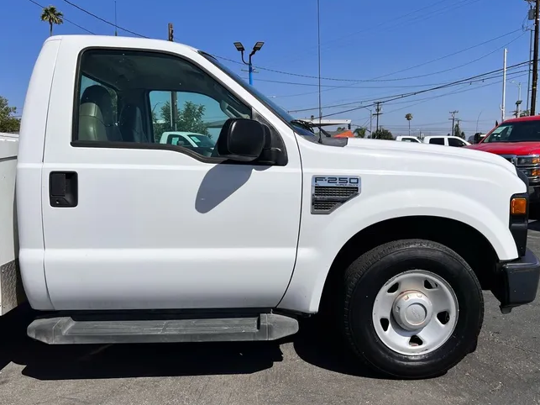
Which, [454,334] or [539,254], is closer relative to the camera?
[454,334]

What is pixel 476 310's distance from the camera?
298 centimetres

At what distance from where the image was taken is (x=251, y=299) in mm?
2910

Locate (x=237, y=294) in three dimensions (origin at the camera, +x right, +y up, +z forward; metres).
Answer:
(-0.19, -0.54, 2.87)

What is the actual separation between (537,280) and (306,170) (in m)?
1.62

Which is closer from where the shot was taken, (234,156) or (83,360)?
(234,156)

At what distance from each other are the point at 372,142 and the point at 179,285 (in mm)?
1595

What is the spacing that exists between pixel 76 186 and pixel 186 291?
0.86 meters

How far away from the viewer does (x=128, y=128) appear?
291 cm

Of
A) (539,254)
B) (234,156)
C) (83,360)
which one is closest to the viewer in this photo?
(234,156)

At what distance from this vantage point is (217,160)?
2.74 meters

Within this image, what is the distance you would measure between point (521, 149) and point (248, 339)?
7.66 meters

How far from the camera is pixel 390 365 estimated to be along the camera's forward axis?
300cm

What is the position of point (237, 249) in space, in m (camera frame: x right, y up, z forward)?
(-0.19, -0.27, 2.80)

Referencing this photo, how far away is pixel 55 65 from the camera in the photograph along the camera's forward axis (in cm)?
278

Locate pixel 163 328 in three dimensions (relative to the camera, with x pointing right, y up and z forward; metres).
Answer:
(-0.62, -0.74, 2.83)

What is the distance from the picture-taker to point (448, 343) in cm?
303

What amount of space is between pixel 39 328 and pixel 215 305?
1011 millimetres

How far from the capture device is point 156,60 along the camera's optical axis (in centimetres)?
288

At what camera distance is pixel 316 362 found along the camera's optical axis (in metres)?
3.34

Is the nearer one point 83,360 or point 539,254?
point 83,360

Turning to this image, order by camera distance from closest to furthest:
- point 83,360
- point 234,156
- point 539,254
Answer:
point 234,156 → point 83,360 → point 539,254

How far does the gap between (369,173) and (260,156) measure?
64 centimetres
